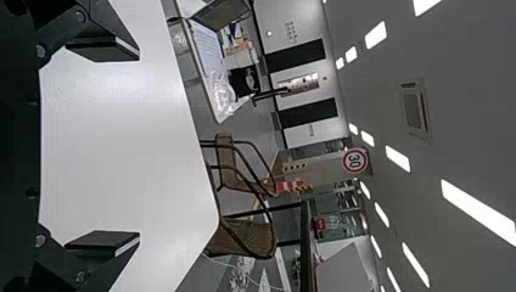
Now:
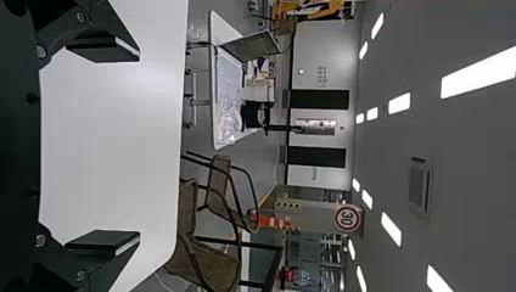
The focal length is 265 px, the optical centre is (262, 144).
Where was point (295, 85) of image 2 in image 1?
[267, 50]
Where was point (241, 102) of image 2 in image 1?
[227, 73]
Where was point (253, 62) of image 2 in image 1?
[225, 30]
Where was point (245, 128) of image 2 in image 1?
[238, 98]
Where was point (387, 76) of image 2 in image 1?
[356, 11]
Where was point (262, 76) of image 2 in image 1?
[237, 42]
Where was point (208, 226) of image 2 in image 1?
[231, 203]
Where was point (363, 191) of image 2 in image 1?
[361, 132]
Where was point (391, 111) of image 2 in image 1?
[369, 45]
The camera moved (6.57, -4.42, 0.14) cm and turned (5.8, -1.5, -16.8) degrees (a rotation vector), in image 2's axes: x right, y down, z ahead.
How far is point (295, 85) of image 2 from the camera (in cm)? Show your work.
In image 1: (267, 50)
Lens distortion: small
Corrected for the turn = (267, 50) rotated by (-5.8, 1.5, 16.8) degrees = (296, 85)
Parallax in x = 296 - 295 = 1 px, too small to triangulate
Depth by eye ~ 1035.0 cm
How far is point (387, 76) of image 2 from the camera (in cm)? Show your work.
In image 1: (356, 11)
Lens distortion: small
Corrected for the turn = (356, 11) rotated by (-5.8, 1.5, 16.8) degrees = (390, 74)
Parallax in x = 390 - 387 = 3 px, too small to triangulate
Depth by eye ~ 603.5 cm
